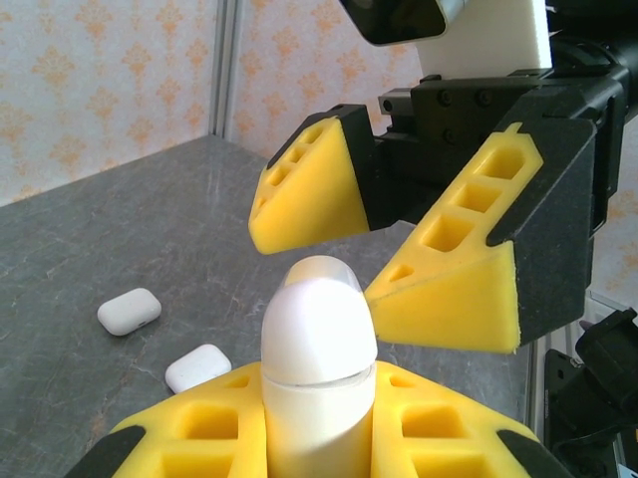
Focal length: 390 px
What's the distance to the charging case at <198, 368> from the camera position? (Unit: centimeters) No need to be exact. 38 centimeters
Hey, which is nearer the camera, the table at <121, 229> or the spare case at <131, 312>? The spare case
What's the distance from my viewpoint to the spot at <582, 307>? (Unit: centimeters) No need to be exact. 11 centimeters
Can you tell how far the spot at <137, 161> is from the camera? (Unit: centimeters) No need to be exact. 70 centimeters
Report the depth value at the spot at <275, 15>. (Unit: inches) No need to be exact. 29 inches
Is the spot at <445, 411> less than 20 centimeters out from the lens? Yep
